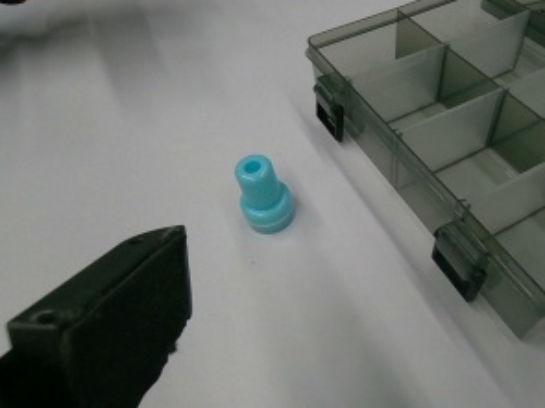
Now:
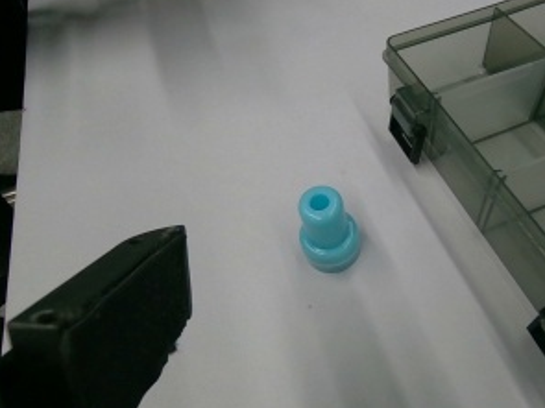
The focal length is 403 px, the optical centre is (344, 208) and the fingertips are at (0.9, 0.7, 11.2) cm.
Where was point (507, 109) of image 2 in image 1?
[413, 92]
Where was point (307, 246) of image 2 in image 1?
[247, 211]
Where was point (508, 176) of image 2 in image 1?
[404, 133]
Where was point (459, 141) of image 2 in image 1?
[371, 116]
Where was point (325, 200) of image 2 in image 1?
[257, 165]
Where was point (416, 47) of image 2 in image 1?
[334, 45]
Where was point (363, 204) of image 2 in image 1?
[296, 176]
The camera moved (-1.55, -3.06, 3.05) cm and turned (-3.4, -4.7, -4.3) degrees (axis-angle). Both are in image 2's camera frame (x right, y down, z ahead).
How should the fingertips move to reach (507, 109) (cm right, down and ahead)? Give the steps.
Same point in image 1: (413, 92)
Lens distortion: small
Without the rotation = (413, 92) rotated by (3.4, 4.7, 4.3) degrees = (459, 70)
Parallax in x = 459 - 507 = -48 px
Pixels from centre = 459 - 344 = 115 px
Depth = (focal length × move right - pixels from centre × move ahead) / parallax = (403 × (-1.55) - 115 × 3.05) / (-48) = (-624.65 - 350.75) / (-48) = -975.4 / (-48) = 20.3 cm
Right of the camera = (x - centre x) × depth / focal length = (507 - 344) × 20.3 / 403 = 8.2 cm
Down from the camera = (y - centre y) × depth / focal length = (109 - 208) × 20.3 / 403 = -5.0 cm
From the fingertips = (right, down, depth) - fingertips = (8.2, -5.0, 20.3) - (0.9, 0.7, 11.2) = (7.3, -5.7, 9.1) cm
If I closed now, would that point be between the fingertips? no
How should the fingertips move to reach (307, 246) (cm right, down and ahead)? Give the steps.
Same point in image 1: (247, 211)
Lens distortion: small
Without the rotation = (247, 211) rotated by (3.4, 4.7, 4.3) degrees = (282, 181)
Parallax in y = 181 - 246 = -65 px
Pixels from centre = 181 - 208 = -27 px
Depth = (focal length × move down - pixels from centre × move ahead) / parallax = (403 × (-3.06) - (-27) × 3.05) / (-65) = (-1233.18 - (-82.35)) / (-65) = -1150.83 / (-65) = 17.7 cm
Right of the camera = (x - centre x) × depth / focal length = (307 - 344) × 17.7 / 403 = -1.6 cm
Down from the camera = (y - centre y) × depth / focal length = (246 - 208) × 17.7 / 403 = 1.7 cm
From the fingertips = (right, down, depth) - fingertips = (-1.6, 1.7, 17.7) - (0.9, 0.7, 11.2) = (-2.5, 1.0, 6.5) cm
If I closed now, would that point be between the fingertips? no
